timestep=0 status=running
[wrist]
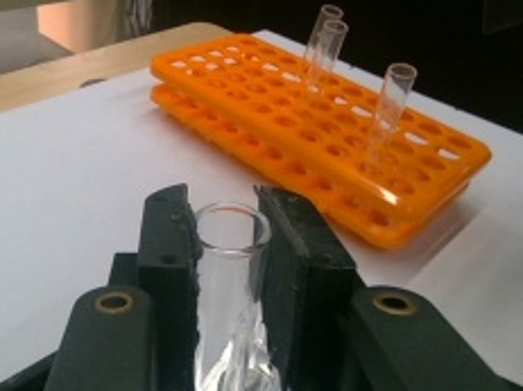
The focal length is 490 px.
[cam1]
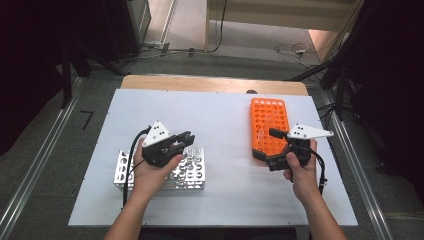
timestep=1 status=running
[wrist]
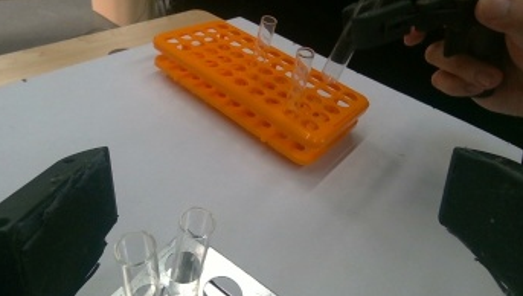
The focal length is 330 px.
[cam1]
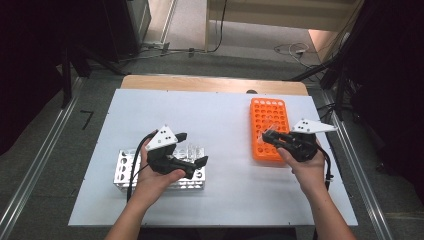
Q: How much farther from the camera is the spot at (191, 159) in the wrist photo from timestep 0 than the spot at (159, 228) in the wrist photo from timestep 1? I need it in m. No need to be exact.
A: 0.13
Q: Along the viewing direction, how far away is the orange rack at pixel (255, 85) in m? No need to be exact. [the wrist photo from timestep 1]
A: 0.36
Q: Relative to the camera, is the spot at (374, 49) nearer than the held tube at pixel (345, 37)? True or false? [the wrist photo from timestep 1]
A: False.
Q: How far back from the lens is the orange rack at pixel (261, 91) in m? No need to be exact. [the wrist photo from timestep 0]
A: 0.40
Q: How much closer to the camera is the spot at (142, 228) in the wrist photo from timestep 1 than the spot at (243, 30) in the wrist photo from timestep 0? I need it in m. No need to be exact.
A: 1.18
